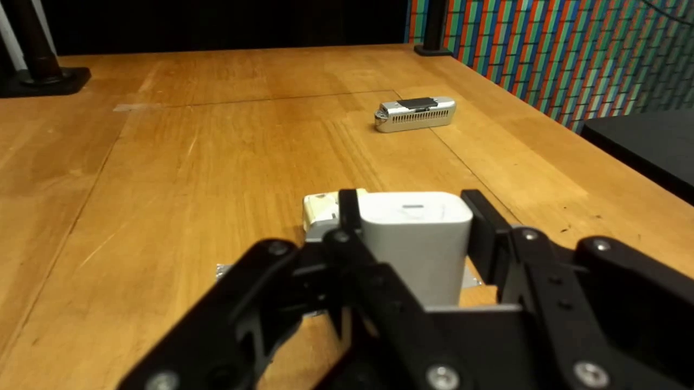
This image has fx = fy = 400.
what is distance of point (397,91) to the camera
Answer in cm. 51 centimetres
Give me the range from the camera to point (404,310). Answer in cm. 8 centimetres
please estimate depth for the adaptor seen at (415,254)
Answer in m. 0.15 metres
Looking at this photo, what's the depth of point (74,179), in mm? 321 millimetres
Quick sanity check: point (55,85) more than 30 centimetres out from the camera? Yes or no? Yes
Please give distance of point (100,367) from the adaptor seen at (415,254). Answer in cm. 16 centimetres
